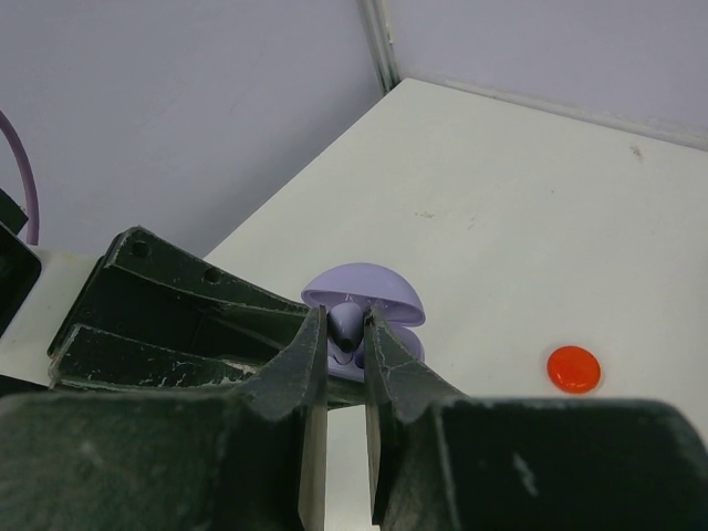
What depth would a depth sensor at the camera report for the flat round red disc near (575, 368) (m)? 0.430 metres
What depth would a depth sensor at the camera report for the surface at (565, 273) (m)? 0.512 metres
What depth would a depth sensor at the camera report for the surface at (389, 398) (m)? 0.073 metres
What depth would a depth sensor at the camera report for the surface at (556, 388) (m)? 0.439 metres
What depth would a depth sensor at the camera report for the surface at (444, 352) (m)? 0.499 metres
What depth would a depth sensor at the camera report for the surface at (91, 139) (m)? 0.577 metres
